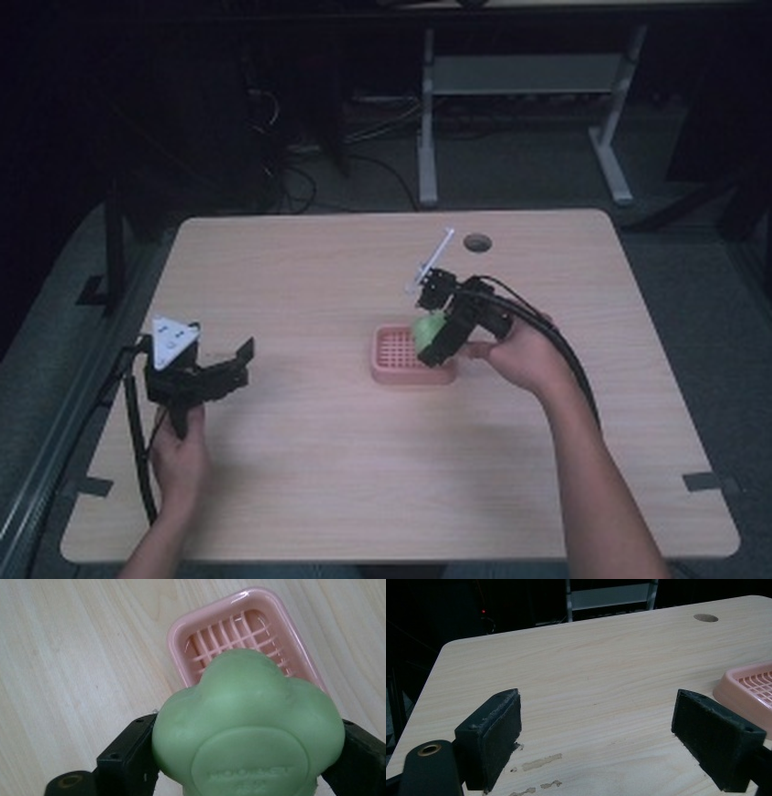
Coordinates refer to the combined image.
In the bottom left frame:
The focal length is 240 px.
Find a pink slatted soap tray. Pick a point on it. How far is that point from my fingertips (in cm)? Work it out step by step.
Where the fingertips would meet: pixel (235, 724), depth ≈ 11.2 cm
Pink slatted soap tray: pixel (203, 631), depth ≈ 16.6 cm
Ahead = object depth − fingertip depth = 16.6 − 11.2 = 5.4 cm
Right of the fingertips ≈ -1.7 cm
Down from the fingertips ≈ -6.2 cm
Distance = √(ahead² + right² + down²) = √(5.4² + (-1.7)² + (-6.2)²) = 8.4 cm
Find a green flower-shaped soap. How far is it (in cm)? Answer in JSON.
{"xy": [246, 744], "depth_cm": 6.7}
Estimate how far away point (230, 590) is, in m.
0.19
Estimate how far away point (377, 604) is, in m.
0.20
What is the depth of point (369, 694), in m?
0.19
